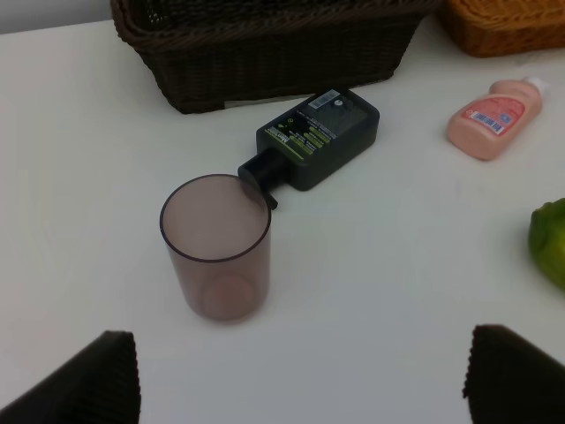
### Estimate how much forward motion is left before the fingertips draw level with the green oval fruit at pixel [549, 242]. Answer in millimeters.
252 millimeters

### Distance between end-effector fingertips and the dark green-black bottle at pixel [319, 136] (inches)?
13.8 inches

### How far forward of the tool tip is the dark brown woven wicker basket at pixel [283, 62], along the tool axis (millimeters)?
416 millimeters

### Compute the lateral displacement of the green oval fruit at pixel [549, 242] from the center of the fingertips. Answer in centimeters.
right by 19.0 centimeters

